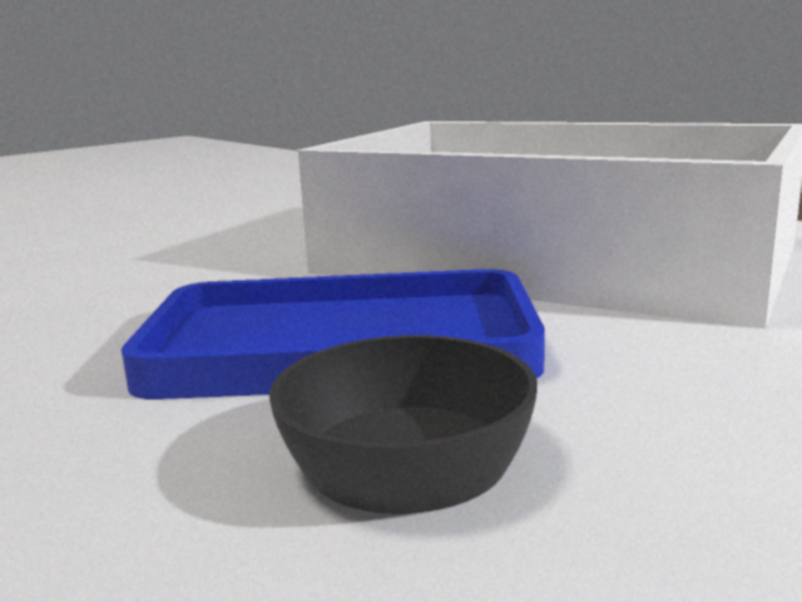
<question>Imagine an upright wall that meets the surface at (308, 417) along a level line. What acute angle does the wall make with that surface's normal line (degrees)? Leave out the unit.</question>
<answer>67</answer>
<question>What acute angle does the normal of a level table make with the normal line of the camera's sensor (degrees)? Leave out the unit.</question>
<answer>72</answer>
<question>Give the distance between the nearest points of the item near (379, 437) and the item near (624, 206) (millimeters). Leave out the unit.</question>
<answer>127</answer>
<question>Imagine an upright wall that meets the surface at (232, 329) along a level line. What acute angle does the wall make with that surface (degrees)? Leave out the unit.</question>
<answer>90</answer>
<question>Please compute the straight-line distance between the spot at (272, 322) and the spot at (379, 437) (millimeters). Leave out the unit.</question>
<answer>124</answer>
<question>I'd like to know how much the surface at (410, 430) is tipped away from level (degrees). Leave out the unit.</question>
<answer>0</answer>
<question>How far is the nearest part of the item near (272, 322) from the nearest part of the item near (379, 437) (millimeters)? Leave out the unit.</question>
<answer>12</answer>
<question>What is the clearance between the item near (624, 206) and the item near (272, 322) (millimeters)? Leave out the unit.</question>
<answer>9</answer>
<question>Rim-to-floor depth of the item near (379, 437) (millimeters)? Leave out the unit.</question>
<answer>25</answer>
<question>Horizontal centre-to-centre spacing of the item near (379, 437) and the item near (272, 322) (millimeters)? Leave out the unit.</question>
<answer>109</answer>
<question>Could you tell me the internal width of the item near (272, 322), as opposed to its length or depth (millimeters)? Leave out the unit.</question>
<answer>93</answer>
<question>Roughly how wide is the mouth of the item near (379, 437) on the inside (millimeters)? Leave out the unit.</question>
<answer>80</answer>
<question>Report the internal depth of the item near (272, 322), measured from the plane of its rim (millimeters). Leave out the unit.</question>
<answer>12</answer>
